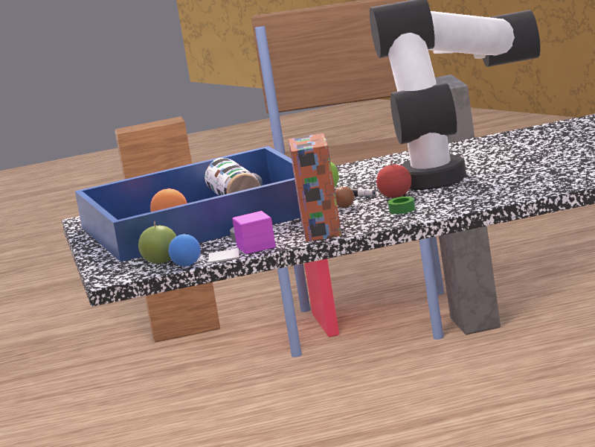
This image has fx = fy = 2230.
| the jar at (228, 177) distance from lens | 4.24m |
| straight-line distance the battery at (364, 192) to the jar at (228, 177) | 0.26m |
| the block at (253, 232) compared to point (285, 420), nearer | The block at (253, 232) |
